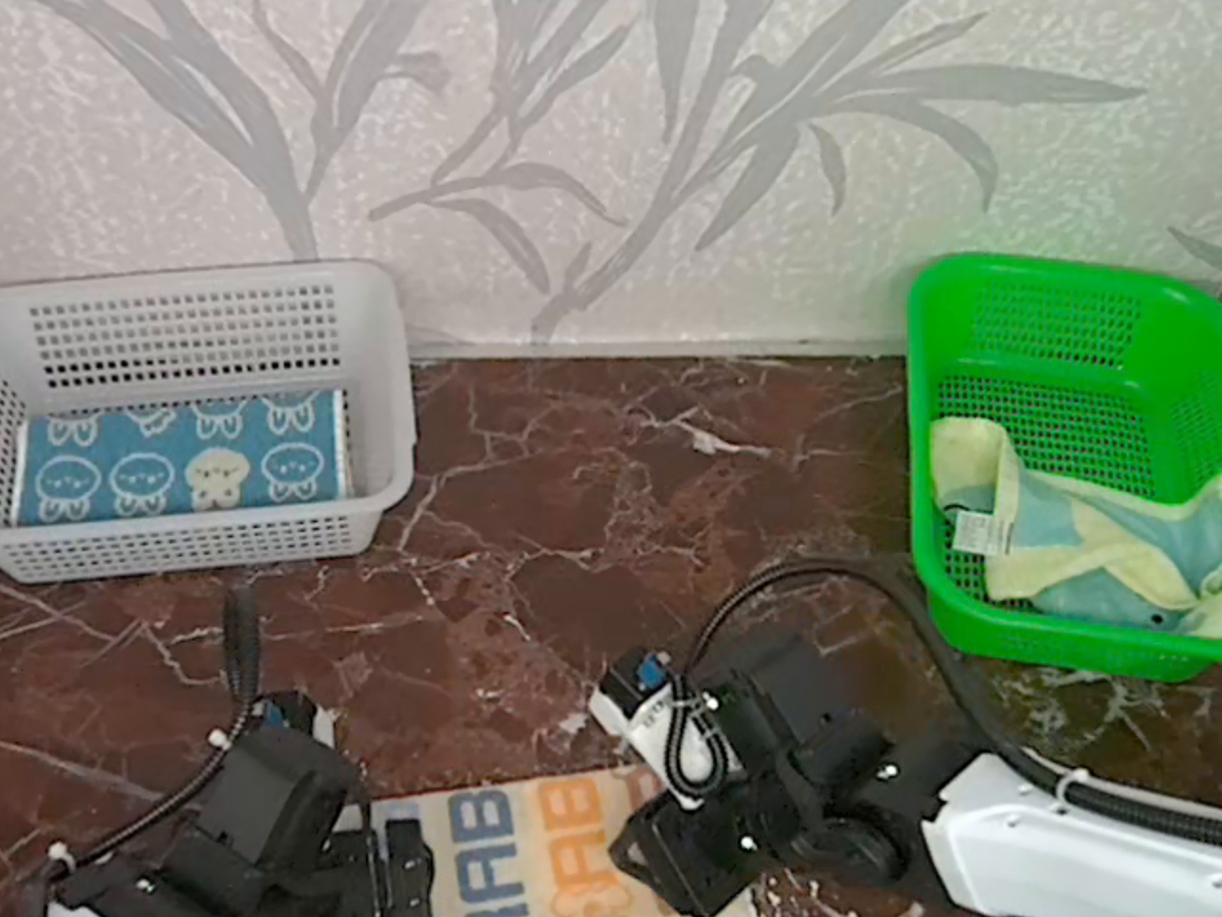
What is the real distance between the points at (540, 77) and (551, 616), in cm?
41.5
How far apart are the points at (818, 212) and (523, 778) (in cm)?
53.7
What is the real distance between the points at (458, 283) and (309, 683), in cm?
38.8
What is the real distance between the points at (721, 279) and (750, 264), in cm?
2.8
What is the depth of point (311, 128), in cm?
111.0
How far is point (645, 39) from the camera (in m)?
1.055
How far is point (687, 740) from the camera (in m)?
0.796
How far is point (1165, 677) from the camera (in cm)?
102.6
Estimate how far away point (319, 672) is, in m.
1.035
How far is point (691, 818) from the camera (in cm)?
79.9
